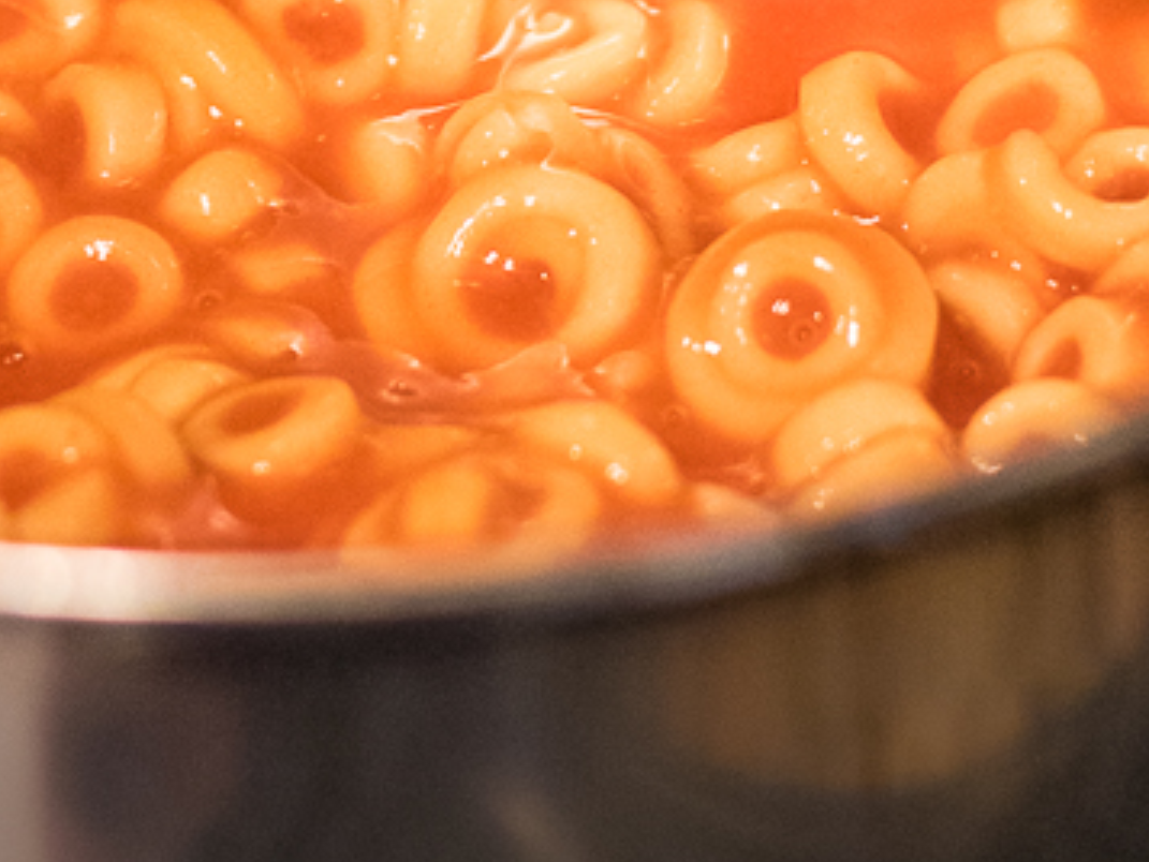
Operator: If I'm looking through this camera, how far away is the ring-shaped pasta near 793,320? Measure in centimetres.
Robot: It's about 39.0 cm away.
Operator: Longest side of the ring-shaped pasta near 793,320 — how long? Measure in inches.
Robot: I'd say 0.6 in.
